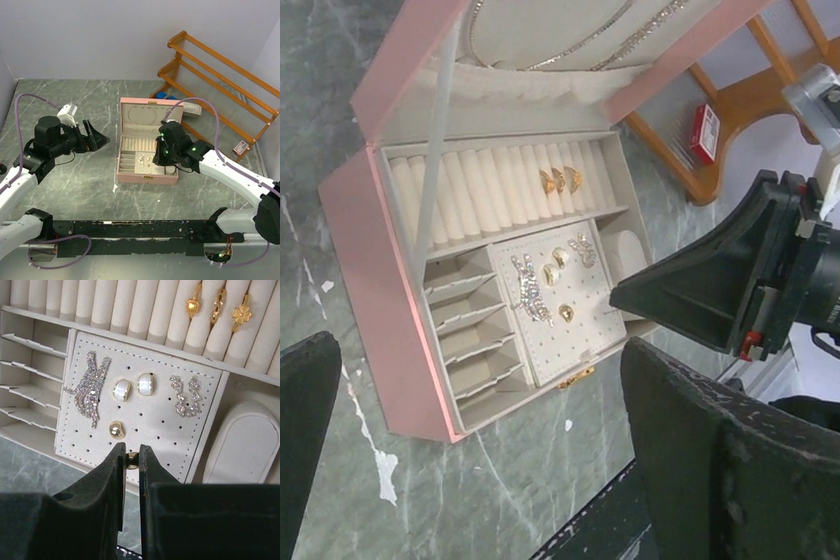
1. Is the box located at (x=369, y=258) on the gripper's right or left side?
left
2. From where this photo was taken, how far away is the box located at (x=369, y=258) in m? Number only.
0.299
